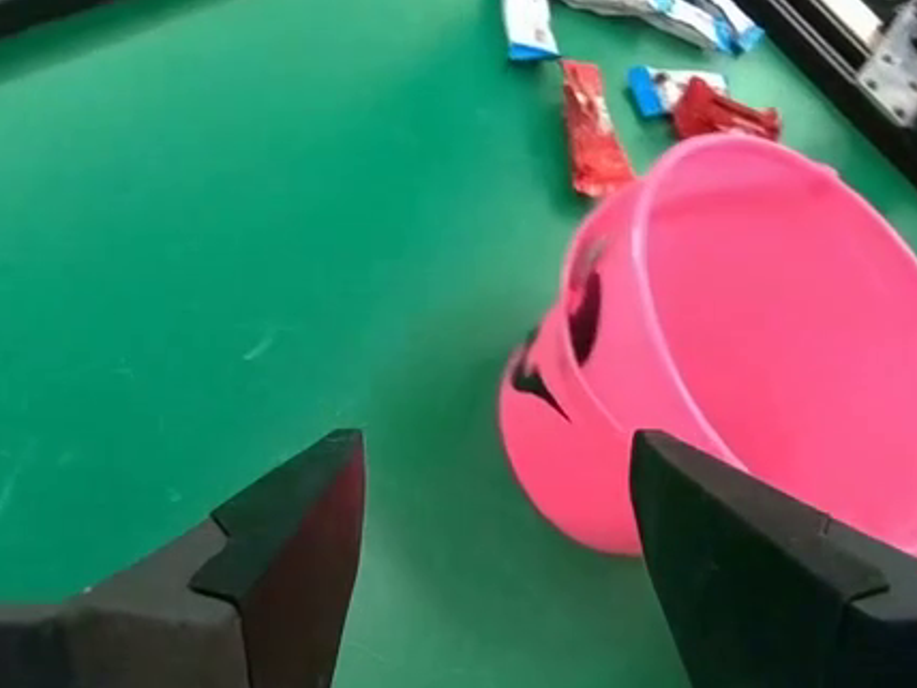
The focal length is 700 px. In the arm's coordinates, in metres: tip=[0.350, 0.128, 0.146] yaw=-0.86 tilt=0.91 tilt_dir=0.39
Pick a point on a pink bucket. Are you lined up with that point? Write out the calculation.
Pink bucket: pixel (761, 361)
Spot straight below the gripper: (304, 603)
Error right in the picture ≈ 0.185 m
Error up in the picture ≈ 0.106 m
Picture right, in the arm's axes = (cos(yaw), sin(yaw)) = (cos(-0.86), sin(-0.86)) = (0.652, -0.758)
Picture up, in the arm's axes = (-sin(yaw), cos(yaw)) = (0.758, 0.652)
Move = error right × picture right + error up × picture up = 0.185 × (0.652, -0.758) + 0.106 × (0.758, 0.652) = (0.201, -0.071) m
New position = tip + move = (0.350, 0.128) + (0.201, -0.071) = (0.551, 0.057) m
Distance to move = √(0.201² + (-0.071)²) = 0.213 m
Lined up (within 0.02 m)? 0.213 ≥ 0.02, so no
